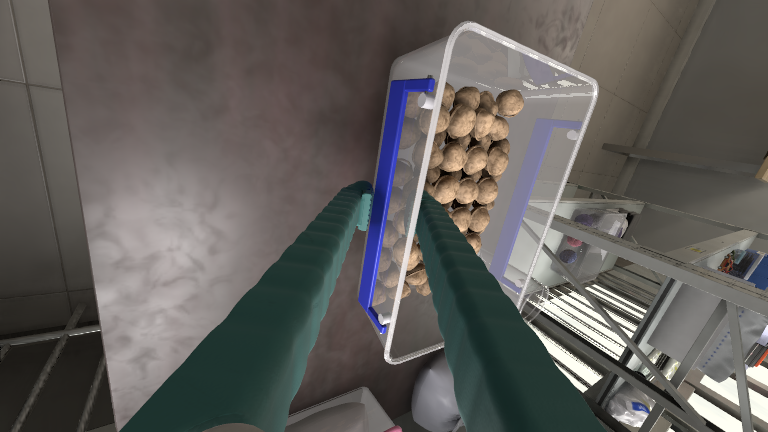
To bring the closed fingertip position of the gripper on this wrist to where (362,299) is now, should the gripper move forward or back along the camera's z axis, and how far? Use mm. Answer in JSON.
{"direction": "forward", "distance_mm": 31}

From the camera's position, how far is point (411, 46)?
37.6 cm

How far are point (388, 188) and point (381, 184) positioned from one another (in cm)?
1.3

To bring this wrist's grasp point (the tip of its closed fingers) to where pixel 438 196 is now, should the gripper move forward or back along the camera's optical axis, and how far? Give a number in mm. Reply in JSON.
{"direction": "forward", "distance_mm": 41}

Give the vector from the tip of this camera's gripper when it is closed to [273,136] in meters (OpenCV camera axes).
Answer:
(-0.135, -0.084, 0.026)

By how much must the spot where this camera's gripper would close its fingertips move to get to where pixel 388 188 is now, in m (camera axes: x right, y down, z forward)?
(-0.001, -0.018, -0.025)

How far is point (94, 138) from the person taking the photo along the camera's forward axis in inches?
9.96

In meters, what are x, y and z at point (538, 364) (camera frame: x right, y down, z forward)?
(0.044, 0.042, 0.079)

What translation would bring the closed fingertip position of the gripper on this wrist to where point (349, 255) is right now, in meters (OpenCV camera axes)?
(-0.061, 0.072, 0.148)

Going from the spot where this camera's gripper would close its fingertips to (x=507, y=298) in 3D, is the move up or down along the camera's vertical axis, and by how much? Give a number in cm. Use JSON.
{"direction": "down", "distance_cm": 4.2}

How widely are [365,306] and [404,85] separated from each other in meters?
0.238

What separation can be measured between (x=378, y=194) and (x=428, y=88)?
0.114 metres

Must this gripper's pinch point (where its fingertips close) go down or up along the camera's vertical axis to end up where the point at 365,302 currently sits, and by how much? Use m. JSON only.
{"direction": "down", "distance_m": 0.109}

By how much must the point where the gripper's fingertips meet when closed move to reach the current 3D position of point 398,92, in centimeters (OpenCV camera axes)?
(0.8, -10.4, -4.7)

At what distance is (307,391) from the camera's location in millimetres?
516

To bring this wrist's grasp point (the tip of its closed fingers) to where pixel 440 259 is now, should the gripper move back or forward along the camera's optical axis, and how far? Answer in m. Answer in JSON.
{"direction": "back", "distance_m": 0.150}

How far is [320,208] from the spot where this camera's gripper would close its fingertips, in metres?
0.131

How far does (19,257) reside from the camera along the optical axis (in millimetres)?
797

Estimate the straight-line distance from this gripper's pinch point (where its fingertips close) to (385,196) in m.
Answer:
0.024

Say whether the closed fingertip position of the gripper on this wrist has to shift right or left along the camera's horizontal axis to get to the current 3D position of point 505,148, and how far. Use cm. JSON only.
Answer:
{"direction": "right", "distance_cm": 16.4}
